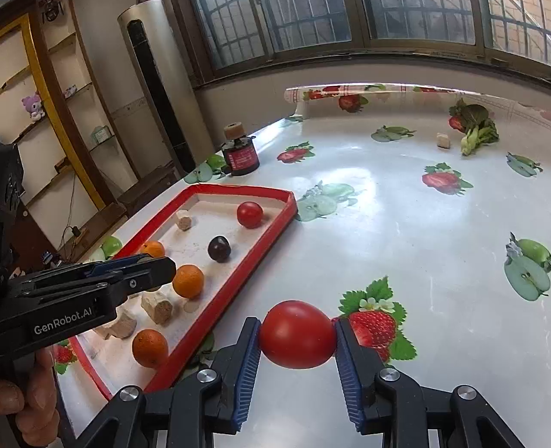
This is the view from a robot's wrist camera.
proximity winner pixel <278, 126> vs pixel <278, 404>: pixel <278, 404>
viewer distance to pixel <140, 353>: 19 centimetres
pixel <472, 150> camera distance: 36 centimetres
